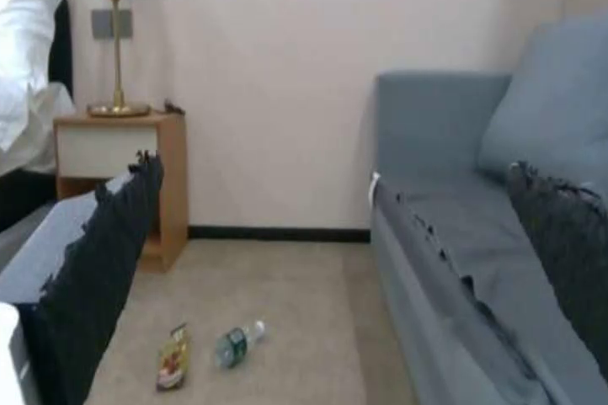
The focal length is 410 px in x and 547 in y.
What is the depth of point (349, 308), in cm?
134.3
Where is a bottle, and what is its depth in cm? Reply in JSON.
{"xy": [234, 343], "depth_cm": 106.0}
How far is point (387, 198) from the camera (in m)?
1.221
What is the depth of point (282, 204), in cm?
182.3
